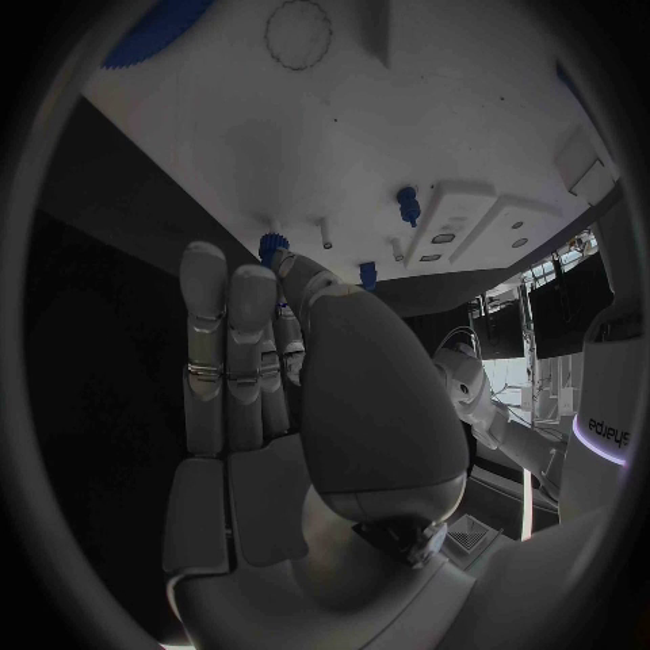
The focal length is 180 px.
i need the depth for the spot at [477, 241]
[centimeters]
From the lens, the spot at [477, 241] is about 14.6 centimeters away.

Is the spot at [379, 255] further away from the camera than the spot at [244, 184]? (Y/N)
Y

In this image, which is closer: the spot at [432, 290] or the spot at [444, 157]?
Depth-wise, of the spot at [432, 290] and the spot at [444, 157], the nearer is the spot at [444, 157].

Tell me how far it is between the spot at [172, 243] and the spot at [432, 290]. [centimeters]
The segment joining the spot at [172, 243] and the spot at [432, 290] has a length of 43.3 centimeters.

